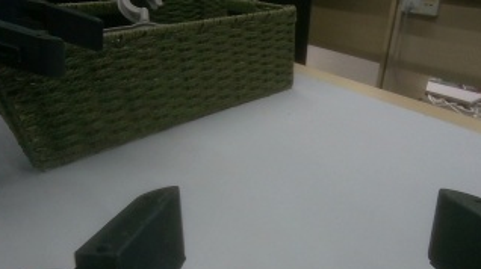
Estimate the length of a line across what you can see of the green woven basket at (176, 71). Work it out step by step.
Physical size ≈ 37.7 cm
Edge pixels: (5, 118), (293, 23)
Size in the image = √((293 − 5)² + (118 − 23)²) = 303 px
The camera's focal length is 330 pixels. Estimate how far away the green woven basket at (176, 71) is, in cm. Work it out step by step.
Distance from the camera = focal length × physical size ÷ size in the image = 330 × 37.7 ÷ 303 = 41.1 cm
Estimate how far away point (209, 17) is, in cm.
63.1
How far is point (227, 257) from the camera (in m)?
0.250
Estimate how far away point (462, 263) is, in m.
0.087
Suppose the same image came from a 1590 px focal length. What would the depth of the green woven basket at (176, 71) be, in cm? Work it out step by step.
Distance from the camera = focal length × physical size ÷ size in the image = 1590 × 37.7 ÷ 303 = 197.8 cm
